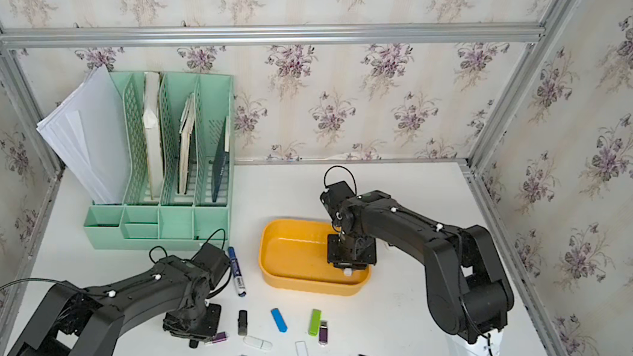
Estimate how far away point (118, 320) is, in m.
0.478
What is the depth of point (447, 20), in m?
0.982
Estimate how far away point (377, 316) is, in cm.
94.3
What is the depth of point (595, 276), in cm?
87.1
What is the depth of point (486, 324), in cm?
59.0
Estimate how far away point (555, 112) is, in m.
0.978
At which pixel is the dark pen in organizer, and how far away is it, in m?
(214, 193), 1.122 m
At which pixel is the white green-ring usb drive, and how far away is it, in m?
(257, 343), 0.902 m
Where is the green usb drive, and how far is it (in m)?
(316, 315), 0.933 m
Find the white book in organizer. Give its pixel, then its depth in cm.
(154, 138), 98.0 cm
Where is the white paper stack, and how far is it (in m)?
(87, 124), 0.963 m
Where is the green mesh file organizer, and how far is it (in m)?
(178, 134), 1.000 m
